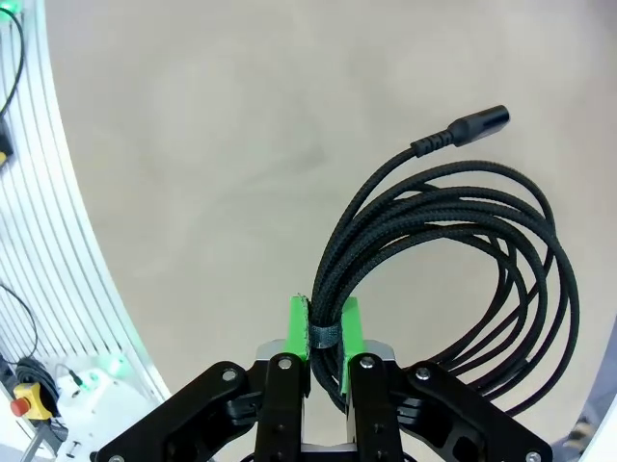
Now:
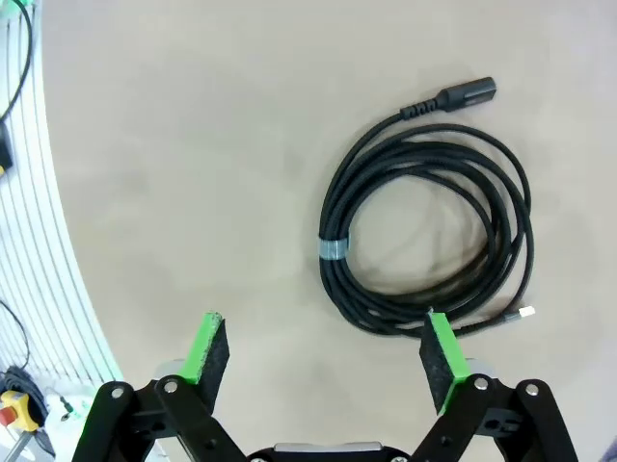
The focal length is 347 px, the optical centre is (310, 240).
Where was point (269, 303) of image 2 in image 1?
[239, 197]
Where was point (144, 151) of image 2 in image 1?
[134, 93]
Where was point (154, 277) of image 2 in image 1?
[146, 193]
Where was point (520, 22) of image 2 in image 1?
out of view
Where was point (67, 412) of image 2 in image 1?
[78, 387]
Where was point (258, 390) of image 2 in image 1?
[241, 288]
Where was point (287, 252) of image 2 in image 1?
[248, 150]
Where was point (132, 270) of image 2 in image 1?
[128, 192]
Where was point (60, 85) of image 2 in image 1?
[65, 58]
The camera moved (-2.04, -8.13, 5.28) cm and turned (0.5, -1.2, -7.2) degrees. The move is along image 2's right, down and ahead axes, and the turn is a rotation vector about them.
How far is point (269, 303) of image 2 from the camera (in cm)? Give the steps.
Match in image 1: (239, 197)
Lens distortion: small
Without the rotation = (239, 197) rotated by (-0.5, 1.2, 7.2) degrees = (252, 192)
Shift in y = 192 − 303 = -111 px
Pixels from centre = 192 − 240 = -48 px
Depth = (focal length × move down − pixels from centre × move ahead) ÷ shift = (347 × (-8.13) − (-48) × 5.28) ÷ (-111) = (-2821.11 − (-253.44)) ÷ (-111) = -2567.67 ÷ (-111) = 23.1 cm
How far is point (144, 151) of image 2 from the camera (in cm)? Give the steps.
Match in image 1: (134, 93)
Lens distortion: too large to triangulate
Depth ≈ 19.6 cm
